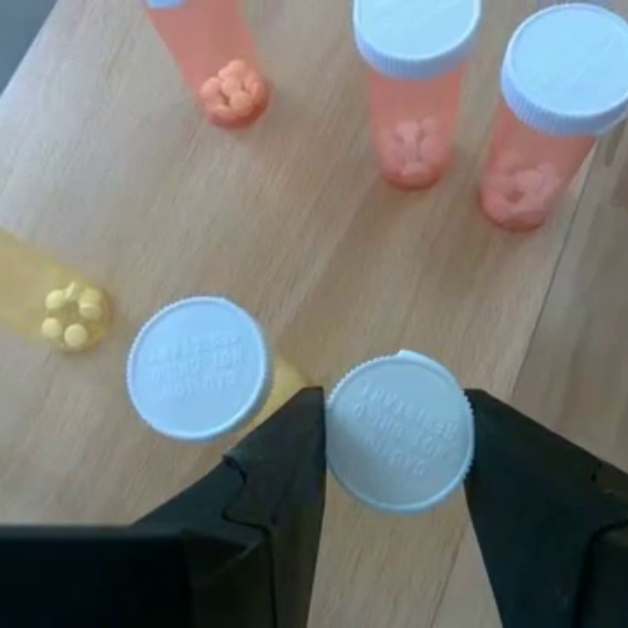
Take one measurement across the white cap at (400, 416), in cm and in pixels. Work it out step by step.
Real size ≈ 2.6 cm
Opposite edges: (400, 353), (400, 511)
Size in pixels = 511 - 353 = 158 px
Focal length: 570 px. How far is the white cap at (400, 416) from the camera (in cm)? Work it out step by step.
Distance = focal length · real size / size in pixels = 570 · 2.6 / 158 = 9.4 cm
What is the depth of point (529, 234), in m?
0.162
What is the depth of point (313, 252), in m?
0.167
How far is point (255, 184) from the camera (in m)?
0.175
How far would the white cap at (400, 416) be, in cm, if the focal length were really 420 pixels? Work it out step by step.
Distance = focal length · real size / size in pixels = 420 · 2.6 / 158 = 6.9 cm
